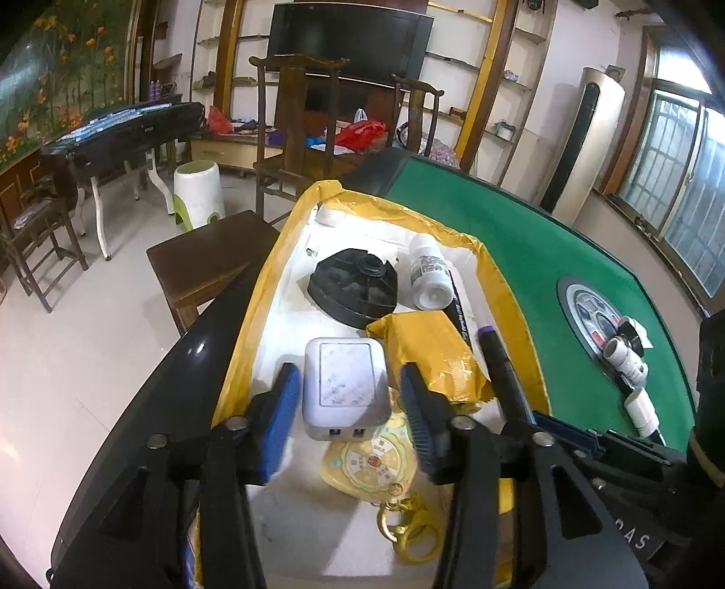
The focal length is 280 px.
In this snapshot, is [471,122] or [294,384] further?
[471,122]

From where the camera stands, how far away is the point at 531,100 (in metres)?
1.28

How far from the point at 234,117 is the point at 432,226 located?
2767 mm

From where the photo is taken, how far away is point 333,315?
0.18 metres

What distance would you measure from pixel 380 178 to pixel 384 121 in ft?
6.00

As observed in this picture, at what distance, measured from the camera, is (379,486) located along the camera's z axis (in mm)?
104

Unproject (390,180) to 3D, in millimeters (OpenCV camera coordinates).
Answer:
(71, -200, 438)

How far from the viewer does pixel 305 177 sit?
1.03 m

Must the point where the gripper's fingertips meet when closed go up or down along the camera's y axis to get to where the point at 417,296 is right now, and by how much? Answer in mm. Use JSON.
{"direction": "up", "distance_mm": 37}

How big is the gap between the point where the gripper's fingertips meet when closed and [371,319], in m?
0.06

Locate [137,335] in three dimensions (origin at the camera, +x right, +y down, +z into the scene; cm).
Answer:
(-85.0, 14.5, 89.0)

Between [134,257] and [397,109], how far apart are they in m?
1.56

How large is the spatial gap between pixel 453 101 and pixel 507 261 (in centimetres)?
202.0

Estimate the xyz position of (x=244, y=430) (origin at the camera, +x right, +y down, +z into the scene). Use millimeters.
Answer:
(-30, 38, 72)

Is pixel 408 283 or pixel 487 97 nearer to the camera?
pixel 408 283

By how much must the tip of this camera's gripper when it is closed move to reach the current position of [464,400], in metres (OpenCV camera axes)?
(0.064, 0.021, 0.006)

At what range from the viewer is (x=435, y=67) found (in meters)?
1.47

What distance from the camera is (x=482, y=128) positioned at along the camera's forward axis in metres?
1.62

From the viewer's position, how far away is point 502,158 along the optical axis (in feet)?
5.68

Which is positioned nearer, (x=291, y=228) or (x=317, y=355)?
(x=317, y=355)

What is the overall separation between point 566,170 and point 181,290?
2.18 metres

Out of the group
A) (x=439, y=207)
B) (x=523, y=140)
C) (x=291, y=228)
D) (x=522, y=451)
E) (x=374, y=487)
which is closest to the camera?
(x=522, y=451)

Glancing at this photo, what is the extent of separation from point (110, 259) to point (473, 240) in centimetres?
169.4

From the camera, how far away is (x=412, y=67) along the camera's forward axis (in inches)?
56.67

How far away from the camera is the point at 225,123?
1.87 m

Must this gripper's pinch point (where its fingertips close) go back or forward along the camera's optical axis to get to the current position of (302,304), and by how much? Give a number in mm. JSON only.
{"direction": "forward", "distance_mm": 57}

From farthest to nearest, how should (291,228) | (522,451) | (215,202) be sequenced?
(215,202) → (291,228) → (522,451)
